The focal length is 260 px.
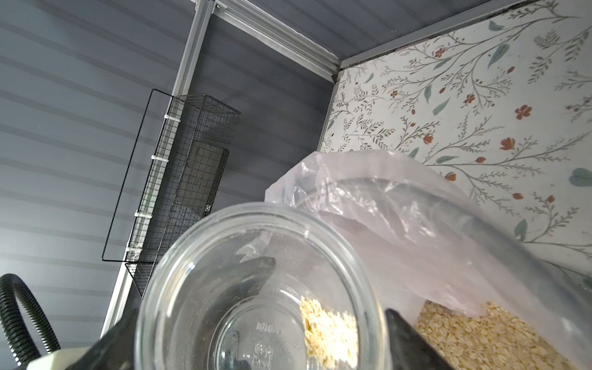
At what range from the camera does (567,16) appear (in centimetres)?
35.1

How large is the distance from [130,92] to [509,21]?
66.7 centimetres

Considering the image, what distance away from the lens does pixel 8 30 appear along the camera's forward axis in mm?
407

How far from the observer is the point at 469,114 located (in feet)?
1.37

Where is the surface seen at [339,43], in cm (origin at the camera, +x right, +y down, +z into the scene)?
(10.3, -32.6, 64.7)

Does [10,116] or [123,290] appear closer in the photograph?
[10,116]

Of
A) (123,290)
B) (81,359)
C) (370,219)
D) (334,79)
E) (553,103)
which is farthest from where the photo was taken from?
(334,79)

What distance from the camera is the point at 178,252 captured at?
82 mm

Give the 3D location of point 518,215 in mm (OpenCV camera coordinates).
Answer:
(259, 33, 343)

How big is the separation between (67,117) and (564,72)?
78.0cm

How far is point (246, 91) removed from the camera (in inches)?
25.44

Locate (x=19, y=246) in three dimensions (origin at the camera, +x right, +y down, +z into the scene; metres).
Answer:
(-0.545, 0.113, 0.452)

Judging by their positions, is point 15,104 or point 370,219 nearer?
point 370,219

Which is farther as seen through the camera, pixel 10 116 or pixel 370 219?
pixel 10 116

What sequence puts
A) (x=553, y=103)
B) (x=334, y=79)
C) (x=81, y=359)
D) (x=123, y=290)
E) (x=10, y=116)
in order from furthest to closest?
(x=334, y=79)
(x=123, y=290)
(x=10, y=116)
(x=553, y=103)
(x=81, y=359)

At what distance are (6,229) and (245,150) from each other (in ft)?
1.66

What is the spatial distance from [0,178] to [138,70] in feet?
1.06

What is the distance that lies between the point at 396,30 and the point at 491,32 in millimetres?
179

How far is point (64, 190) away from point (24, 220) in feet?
0.28

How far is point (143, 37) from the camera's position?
0.52 m

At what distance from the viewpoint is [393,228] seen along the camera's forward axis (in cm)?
14.9

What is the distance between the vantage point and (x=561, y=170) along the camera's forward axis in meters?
0.32

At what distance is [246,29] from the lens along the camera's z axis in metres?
0.62
